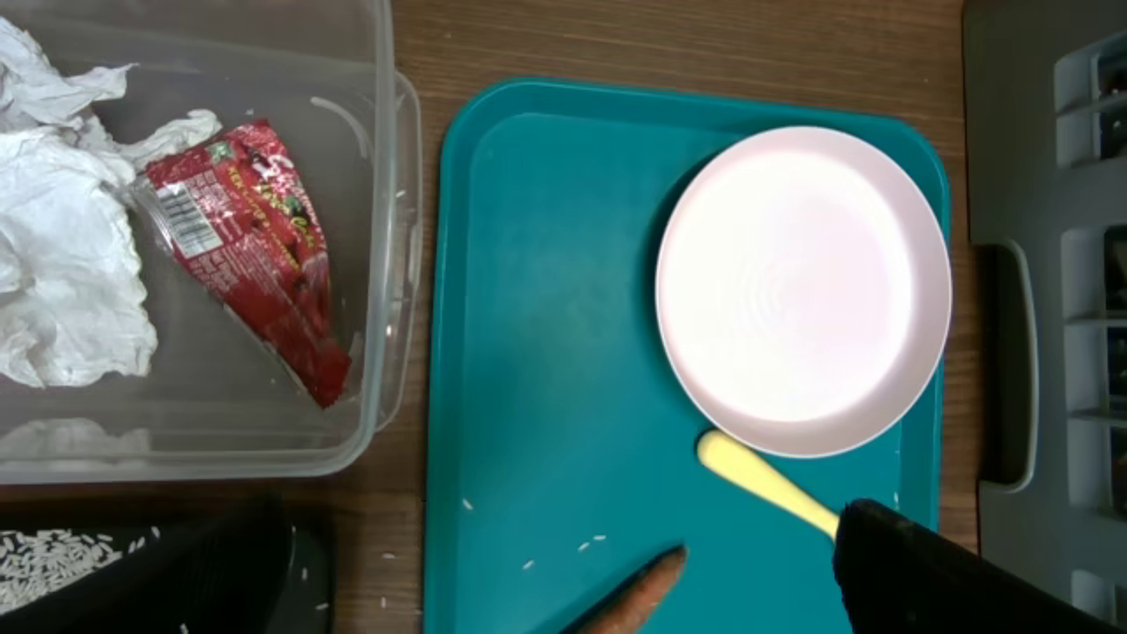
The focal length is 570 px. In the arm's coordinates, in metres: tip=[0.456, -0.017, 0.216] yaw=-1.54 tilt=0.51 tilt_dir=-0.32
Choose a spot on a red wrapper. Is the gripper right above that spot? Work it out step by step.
Red wrapper: pixel (233, 208)
Going straight down, the gripper lands at: (484, 388)
Offset right in the picture ~ -0.119 m
Offset up in the picture ~ 0.086 m
Picture right, in the arm's axes = (cos(yaw), sin(yaw)) = (cos(-1.54), sin(-1.54)) = (0.031, -1.000)
Picture up, in the arm's axes = (-sin(yaw), cos(yaw)) = (1.000, 0.031)
Move = offset right * picture right + offset up * picture up = -0.119 * (0.031, -1.000) + 0.086 * (1.000, 0.031) = (0.082, 0.122) m
Target = tip + move = (0.456, -0.017) + (0.082, 0.122) = (0.538, 0.105) m
Length of the move = sqrt(0.082**2 + 0.122**2) = 0.147 m
Lined up (within 0.02 m)? 0.147 >= 0.02, so no
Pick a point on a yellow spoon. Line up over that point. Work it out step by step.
Yellow spoon: pixel (726, 457)
Going straight down, the gripper lands at: (484, 388)
Offset right in the picture ~ 0.136 m
Offset up in the picture ~ -0.039 m
Picture right, in the arm's axes = (cos(yaw), sin(yaw)) = (cos(-1.54), sin(-1.54)) = (0.031, -1.000)
Picture up, in the arm's axes = (-sin(yaw), cos(yaw)) = (1.000, 0.031)
Move = offset right * picture right + offset up * picture up = 0.136 * (0.031, -1.000) + (-0.039) * (1.000, 0.031) = (-0.035, -0.137) m
Target = tip + move = (0.456, -0.017) + (-0.035, -0.137) = (0.421, -0.154) m
Length of the move = sqrt((-0.035)**2 + (-0.137)**2) = 0.141 m
Already lined up (within 0.02 m)? 0.141 >= 0.02, so no
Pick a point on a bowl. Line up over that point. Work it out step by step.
Bowl: pixel (803, 284)
Going straight down, the gripper lands at: (484, 388)
Offset right in the picture ~ 0.188 m
Offset up in the picture ~ 0.061 m
Picture right, in the arm's axes = (cos(yaw), sin(yaw)) = (cos(-1.54), sin(-1.54)) = (0.031, -1.000)
Picture up, in the arm's axes = (-sin(yaw), cos(yaw)) = (1.000, 0.031)
Move = offset right * picture right + offset up * picture up = 0.188 * (0.031, -1.000) + 0.061 * (1.000, 0.031) = (0.067, -0.186) m
Target = tip + move = (0.456, -0.017) + (0.067, -0.186) = (0.523, -0.203) m
Length of the move = sqrt(0.067**2 + (-0.186)**2) = 0.198 m
Already lined up (within 0.02 m)? 0.198 >= 0.02, so no
